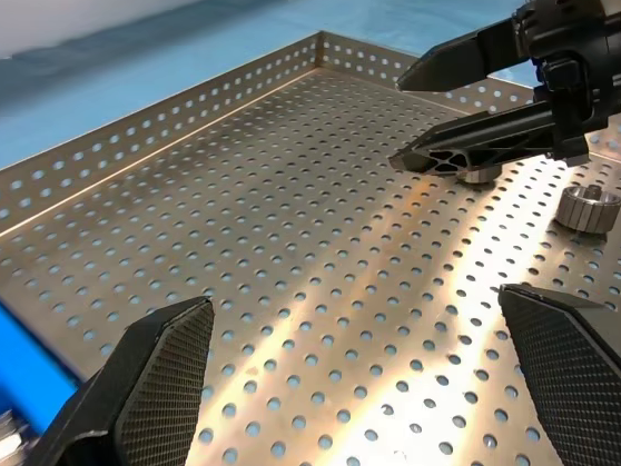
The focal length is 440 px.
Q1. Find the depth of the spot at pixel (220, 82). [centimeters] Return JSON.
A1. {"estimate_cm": 38.8}

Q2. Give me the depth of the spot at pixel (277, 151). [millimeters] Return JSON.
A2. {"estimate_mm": 351}

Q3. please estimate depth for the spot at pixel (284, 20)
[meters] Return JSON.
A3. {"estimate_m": 0.610}

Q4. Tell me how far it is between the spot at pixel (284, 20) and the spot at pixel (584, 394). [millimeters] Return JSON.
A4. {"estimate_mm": 631}

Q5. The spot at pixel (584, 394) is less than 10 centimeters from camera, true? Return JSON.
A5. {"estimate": true}

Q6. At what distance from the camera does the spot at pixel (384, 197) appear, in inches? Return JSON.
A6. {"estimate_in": 12.3}

